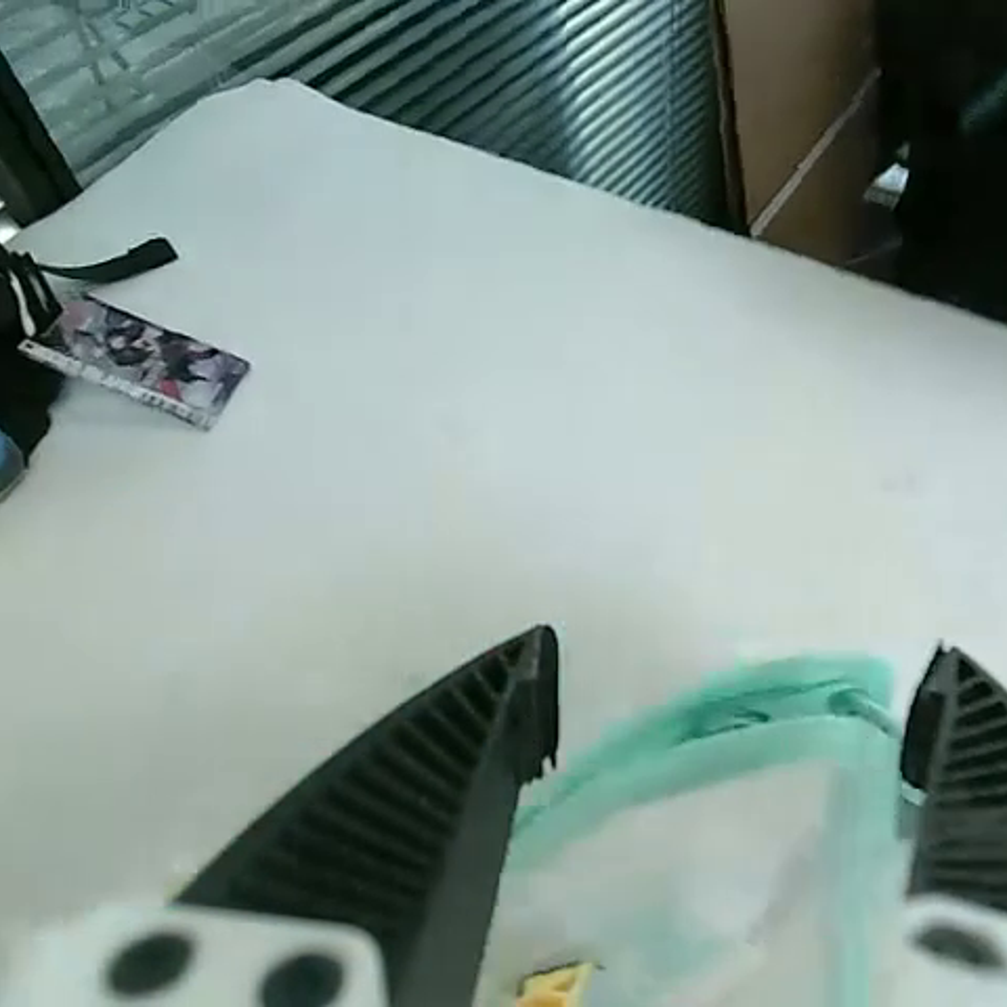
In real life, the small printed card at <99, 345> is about 9.5 cm long.
